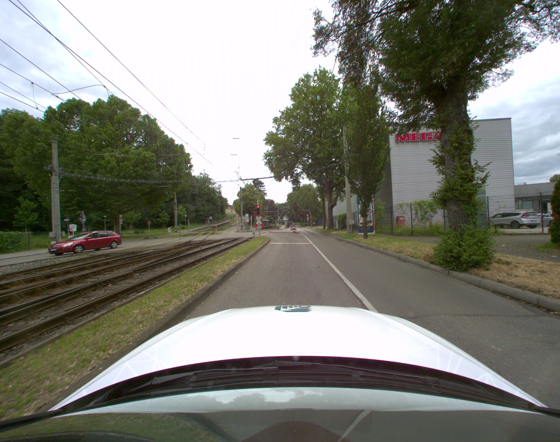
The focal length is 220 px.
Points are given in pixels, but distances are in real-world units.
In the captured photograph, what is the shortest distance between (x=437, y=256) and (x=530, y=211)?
44.1ft

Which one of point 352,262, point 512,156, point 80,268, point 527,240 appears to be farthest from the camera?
point 512,156

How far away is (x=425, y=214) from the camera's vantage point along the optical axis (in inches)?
657

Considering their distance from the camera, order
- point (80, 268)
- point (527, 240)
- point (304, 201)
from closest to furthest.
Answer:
point (80, 268), point (527, 240), point (304, 201)

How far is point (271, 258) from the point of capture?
30.5ft

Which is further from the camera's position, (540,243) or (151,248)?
(151,248)

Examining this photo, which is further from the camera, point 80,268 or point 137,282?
point 80,268

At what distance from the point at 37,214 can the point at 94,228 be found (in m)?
13.8

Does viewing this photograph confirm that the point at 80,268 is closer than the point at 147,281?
No

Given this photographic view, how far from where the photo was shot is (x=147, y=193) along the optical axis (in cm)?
3861

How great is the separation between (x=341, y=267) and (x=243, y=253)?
4650 mm

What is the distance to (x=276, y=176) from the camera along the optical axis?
25727mm

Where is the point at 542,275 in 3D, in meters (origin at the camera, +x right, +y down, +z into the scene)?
(5.55, 1.14, 4.40)

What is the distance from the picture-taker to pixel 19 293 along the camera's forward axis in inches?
225

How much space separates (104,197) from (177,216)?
3347 centimetres

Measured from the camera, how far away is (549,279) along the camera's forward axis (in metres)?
4.17

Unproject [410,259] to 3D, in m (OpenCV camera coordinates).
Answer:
(4.90, 1.40, 8.05)

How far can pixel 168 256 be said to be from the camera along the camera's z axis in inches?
469

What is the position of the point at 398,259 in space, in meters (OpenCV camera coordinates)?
(4.74, 1.51, 8.61)

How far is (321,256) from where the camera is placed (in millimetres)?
9990

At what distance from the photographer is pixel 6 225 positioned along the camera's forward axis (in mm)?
41217

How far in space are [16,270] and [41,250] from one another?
48.9 ft

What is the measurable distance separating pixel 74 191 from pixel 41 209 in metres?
21.5
